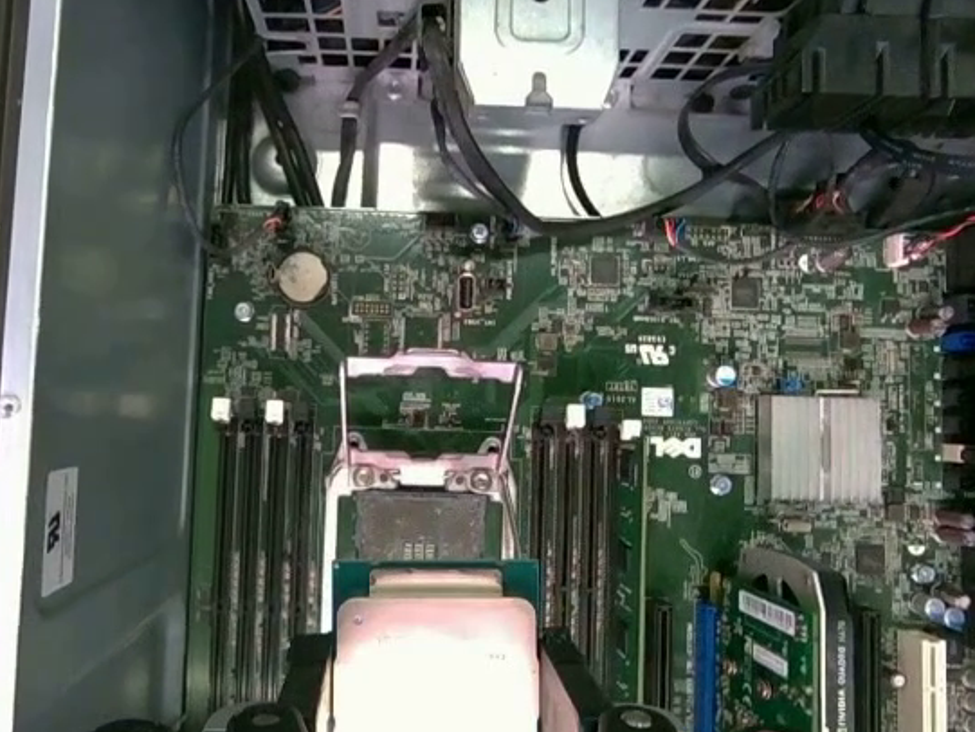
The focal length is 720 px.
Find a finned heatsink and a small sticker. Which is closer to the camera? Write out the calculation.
Finned heatsink: pixel (817, 449), depth ≈ 27.8 cm
Small sticker: pixel (62, 539), depth ≈ 17.7 cm
Compare the depths: 17.7 < 27.8
Answer: small sticker
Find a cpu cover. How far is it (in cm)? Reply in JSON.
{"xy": [431, 361], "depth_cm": 28.3}
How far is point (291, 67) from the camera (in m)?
0.304
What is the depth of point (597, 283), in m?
0.292
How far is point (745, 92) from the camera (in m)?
0.308
